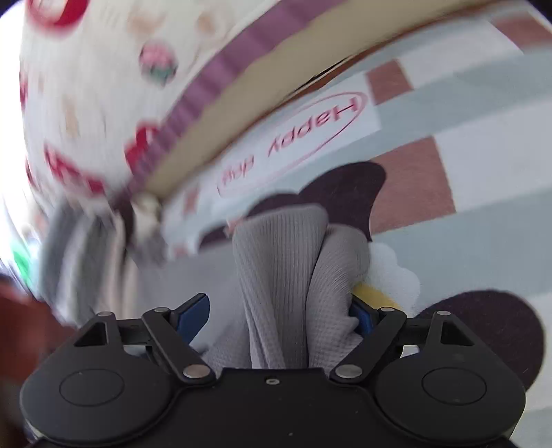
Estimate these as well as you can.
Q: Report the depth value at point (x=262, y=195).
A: 30.5 cm
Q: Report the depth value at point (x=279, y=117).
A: 34.0 cm
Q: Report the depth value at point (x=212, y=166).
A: 46.9 cm
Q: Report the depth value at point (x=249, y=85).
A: 32.2 cm
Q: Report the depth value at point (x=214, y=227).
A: 37.4 cm
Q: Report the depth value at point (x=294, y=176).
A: 27.1 cm
